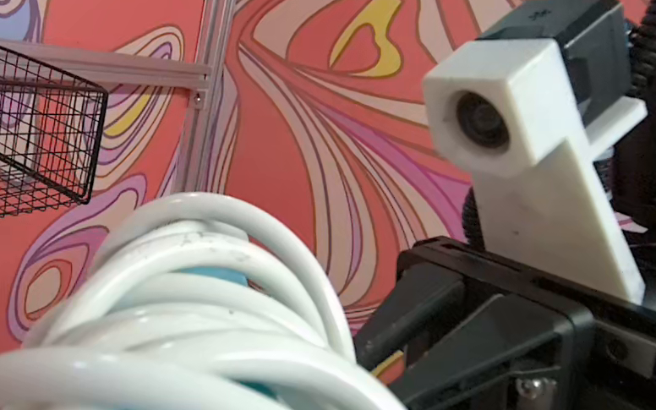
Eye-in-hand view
Which object, point (149, 301) or point (445, 400), has more distance to the camera? Use a full sentence.
Answer: When point (149, 301) and point (445, 400) are compared by camera distance, the farther is point (445, 400).
How much more distant than point (248, 274) is point (247, 71)? Use a full sentence.
Answer: Point (247, 71) sits deeper in the scene than point (248, 274), by 72.0 centimeters.
Which one's nearer, point (374, 246) or point (641, 191)? Use a full sentence.
Answer: Comparing point (374, 246) with point (641, 191), the nearer to the camera is point (641, 191).
How much distance separates the camera from point (579, 123)? Use a full sentence.
Answer: From where the picture was taken, point (579, 123) is about 18.9 centimeters away.
Length of the straight line joining point (641, 191) and point (248, 274)? Use a full sentence.
Answer: The distance from point (641, 191) to point (248, 274) is 20.1 centimeters.
